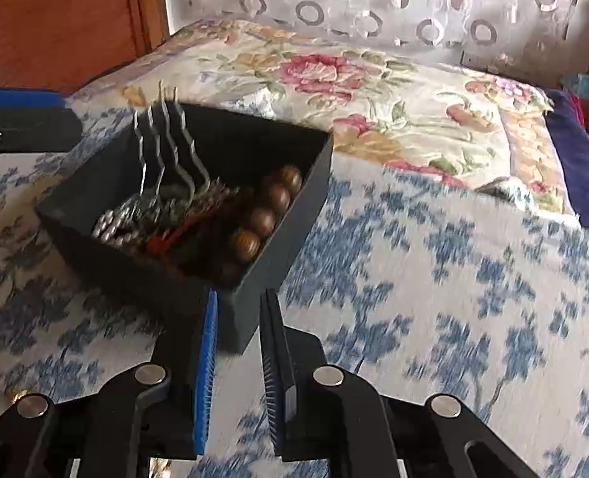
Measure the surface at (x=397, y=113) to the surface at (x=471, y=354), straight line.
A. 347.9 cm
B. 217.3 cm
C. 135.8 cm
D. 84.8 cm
D
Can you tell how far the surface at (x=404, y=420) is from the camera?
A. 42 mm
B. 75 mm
B
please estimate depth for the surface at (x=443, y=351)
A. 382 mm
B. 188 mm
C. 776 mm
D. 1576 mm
B
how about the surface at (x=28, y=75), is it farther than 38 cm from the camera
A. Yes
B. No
A
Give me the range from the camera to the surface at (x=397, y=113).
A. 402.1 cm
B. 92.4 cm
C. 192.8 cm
B
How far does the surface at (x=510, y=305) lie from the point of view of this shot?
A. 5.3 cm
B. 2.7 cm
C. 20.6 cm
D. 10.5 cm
C
